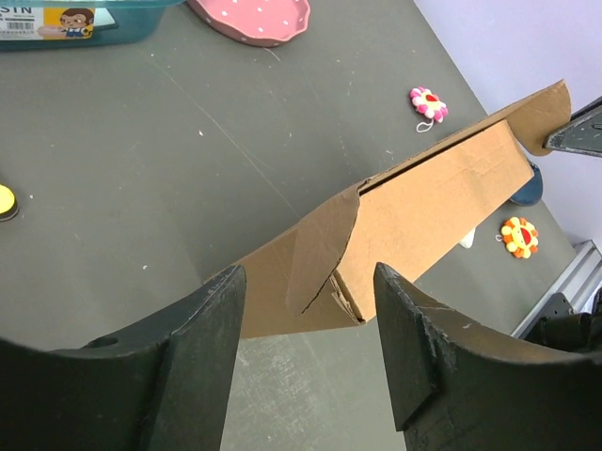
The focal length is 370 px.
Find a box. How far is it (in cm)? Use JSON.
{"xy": [402, 218], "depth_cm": 22.8}
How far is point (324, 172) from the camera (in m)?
0.463
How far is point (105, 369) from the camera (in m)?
0.050
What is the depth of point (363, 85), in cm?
56.9
